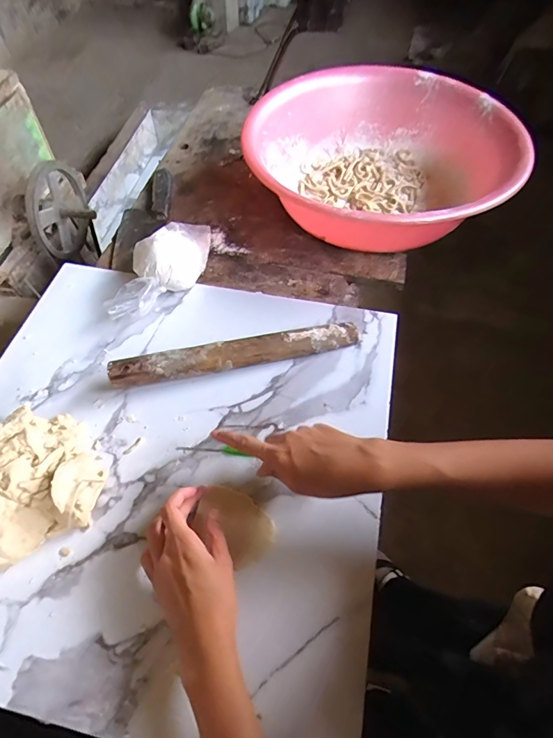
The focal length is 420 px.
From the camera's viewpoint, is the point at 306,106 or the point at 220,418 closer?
the point at 220,418

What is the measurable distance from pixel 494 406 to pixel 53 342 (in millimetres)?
1882

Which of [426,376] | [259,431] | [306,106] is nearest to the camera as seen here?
[259,431]

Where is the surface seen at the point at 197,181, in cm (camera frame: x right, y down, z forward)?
(-14.3, -34.0, 76.1)

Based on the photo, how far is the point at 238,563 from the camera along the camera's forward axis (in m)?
0.411

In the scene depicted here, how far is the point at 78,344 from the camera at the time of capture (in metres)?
0.550

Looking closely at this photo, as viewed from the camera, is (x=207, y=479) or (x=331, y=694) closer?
(x=331, y=694)

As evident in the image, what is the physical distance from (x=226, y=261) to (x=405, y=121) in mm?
437

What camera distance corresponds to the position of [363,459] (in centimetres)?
35.1

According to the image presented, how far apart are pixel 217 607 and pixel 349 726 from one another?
144mm

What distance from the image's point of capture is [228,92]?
3.005ft

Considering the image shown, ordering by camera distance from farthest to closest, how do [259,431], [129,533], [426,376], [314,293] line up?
[426,376] > [314,293] > [259,431] > [129,533]

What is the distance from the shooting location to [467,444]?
36.0 cm

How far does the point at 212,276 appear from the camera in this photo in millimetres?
633

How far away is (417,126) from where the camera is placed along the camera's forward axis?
0.759 m

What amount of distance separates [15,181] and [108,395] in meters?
0.695

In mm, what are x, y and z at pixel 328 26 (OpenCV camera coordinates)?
(75, -495, 605)

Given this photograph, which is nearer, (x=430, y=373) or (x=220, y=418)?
(x=220, y=418)

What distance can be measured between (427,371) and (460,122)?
51.93 inches

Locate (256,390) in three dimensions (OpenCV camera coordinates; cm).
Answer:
(-2.5, 2.6, 51.3)

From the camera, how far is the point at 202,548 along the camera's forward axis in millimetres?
370

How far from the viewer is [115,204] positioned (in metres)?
1.931

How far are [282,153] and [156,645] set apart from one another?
2.362ft
